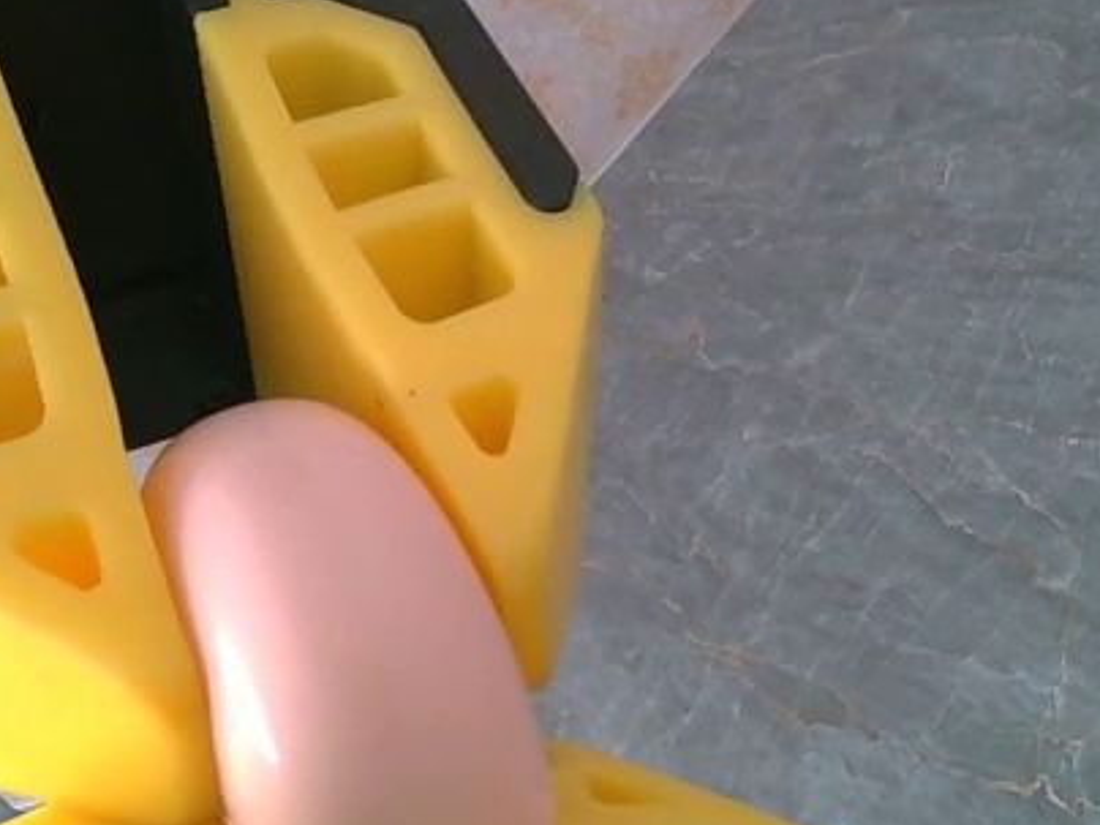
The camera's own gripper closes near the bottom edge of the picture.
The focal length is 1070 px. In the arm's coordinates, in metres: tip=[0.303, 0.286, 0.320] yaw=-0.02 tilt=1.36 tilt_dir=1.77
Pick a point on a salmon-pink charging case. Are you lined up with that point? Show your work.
Salmon-pink charging case: at (358, 703)
Going straight down, the gripper lands at: (399, 794)
Gap right in the picture ≈ 0.021 m, after correcting for the viewing angle (in raw pixels, the point is left of the landing spot)
Gap up in the picture ≈ -0.010 m, after correcting for the viewing angle (in raw pixels, the point is above the landing spot)
Picture right, in the arm's axes = (cos(yaw), sin(yaw)) = (cos(-0.02), sin(-0.02)) = (1.000, -0.020)
Picture up, in the arm's axes = (-sin(yaw), cos(yaw)) = (0.020, 1.000)
Move = gap right * picture right + gap up * picture up = 0.021 * (1.000, -0.020) + (-0.010) * (0.020, 1.000) = (0.021, -0.010) m
Goal = tip + move = (0.303, 0.286) + (0.021, -0.010) = (0.324, 0.276) m
Distance to move = sqrt(0.021^2 + (-0.010)^2) = 0.023 m
Lined up (within 0.02 m)? 0.023 >= 0.02, so no
